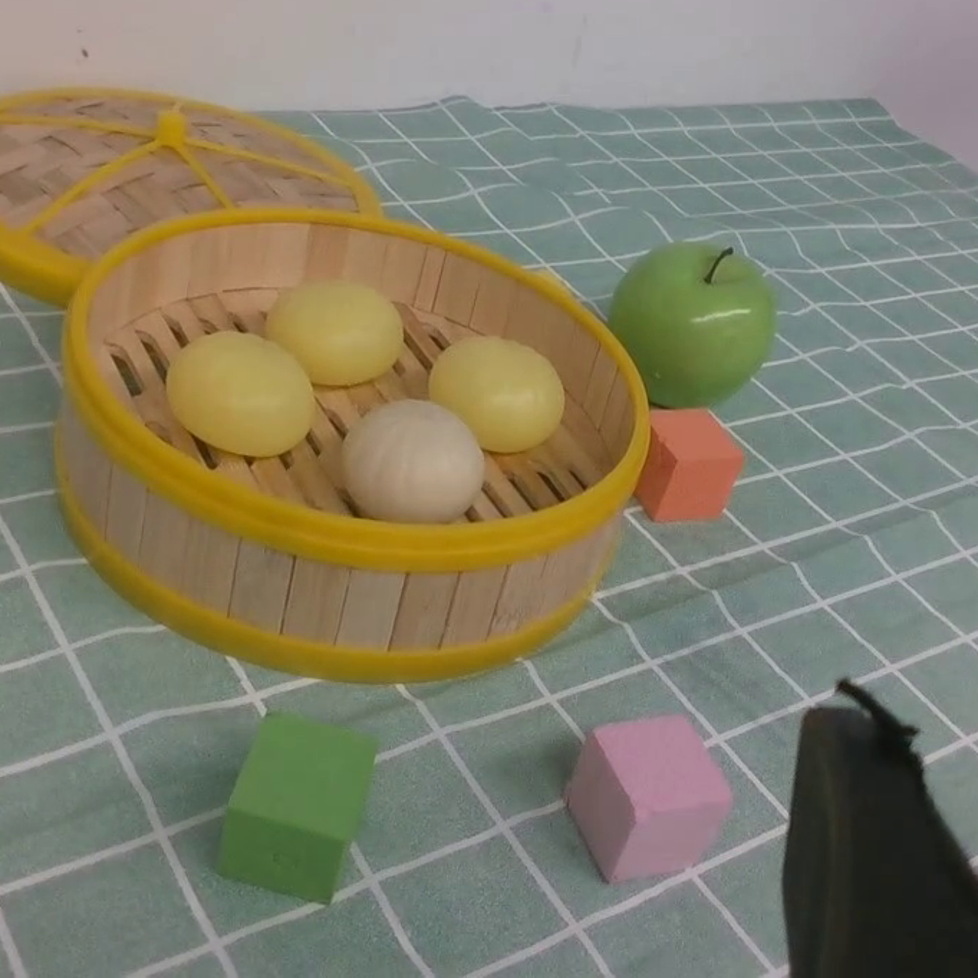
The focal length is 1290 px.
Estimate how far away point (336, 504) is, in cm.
45.9
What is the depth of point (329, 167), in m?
0.737
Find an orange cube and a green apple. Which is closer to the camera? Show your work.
Orange cube: pixel (697, 458), depth ≈ 53.9 cm
Green apple: pixel (691, 322), depth ≈ 60.2 cm
Comparison: 53.9 < 60.2
Answer: orange cube
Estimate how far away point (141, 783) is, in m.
0.380
